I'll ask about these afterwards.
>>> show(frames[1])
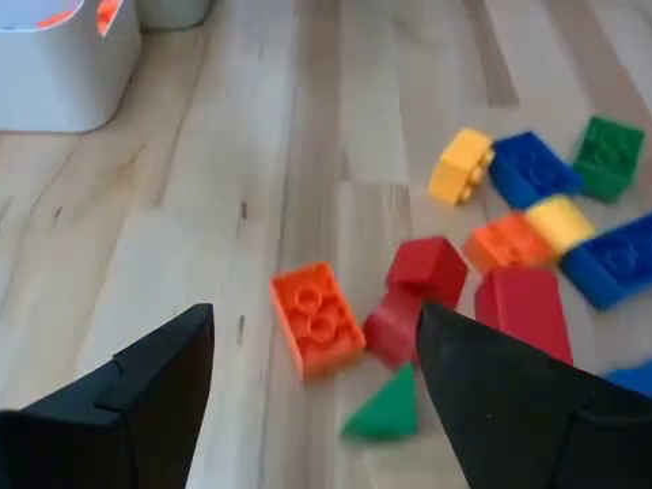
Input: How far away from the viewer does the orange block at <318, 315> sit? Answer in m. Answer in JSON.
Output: {"value_m": 0.21}
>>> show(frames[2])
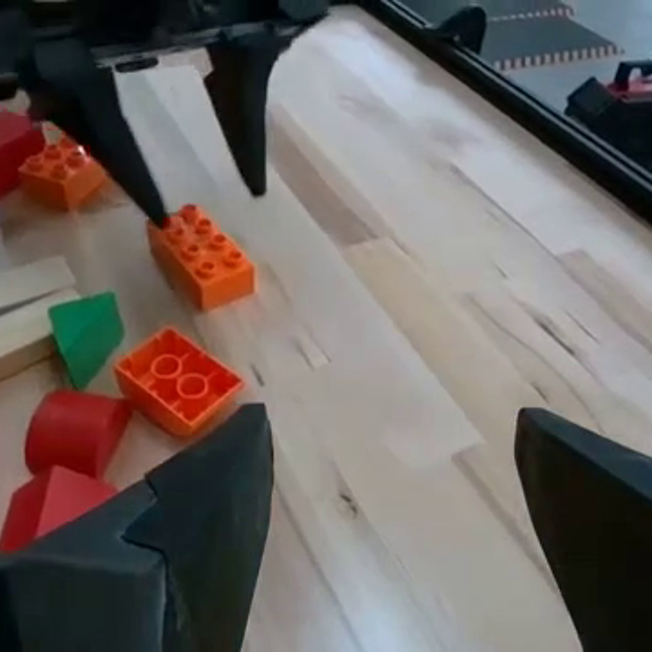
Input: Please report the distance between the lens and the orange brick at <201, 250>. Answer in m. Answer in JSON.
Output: {"value_m": 0.31}
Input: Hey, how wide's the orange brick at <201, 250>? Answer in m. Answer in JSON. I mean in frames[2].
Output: {"value_m": 0.04}
